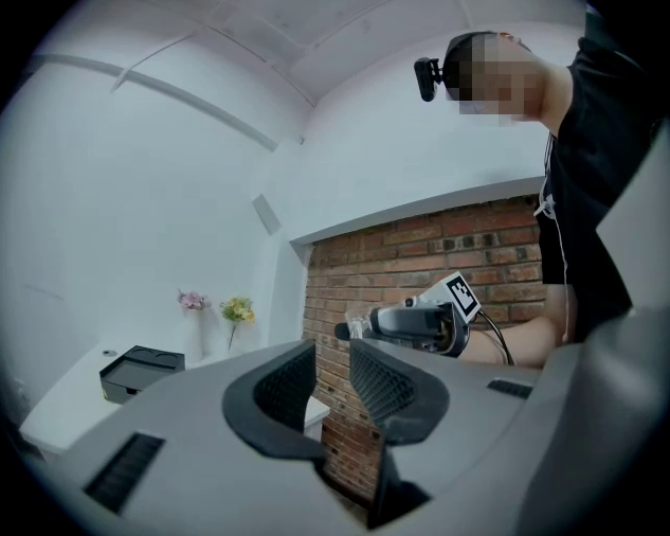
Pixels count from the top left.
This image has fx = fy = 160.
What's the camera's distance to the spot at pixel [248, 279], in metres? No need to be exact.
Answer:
About 0.82 m.
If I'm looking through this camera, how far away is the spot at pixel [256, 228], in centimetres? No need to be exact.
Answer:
That's 88 cm.
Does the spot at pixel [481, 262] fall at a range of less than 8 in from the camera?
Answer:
no
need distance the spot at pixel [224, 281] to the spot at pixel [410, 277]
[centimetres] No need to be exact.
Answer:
Around 86 cm.
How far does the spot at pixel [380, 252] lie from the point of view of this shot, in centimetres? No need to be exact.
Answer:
Estimated at 66 cm.
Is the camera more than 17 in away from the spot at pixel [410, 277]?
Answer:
yes
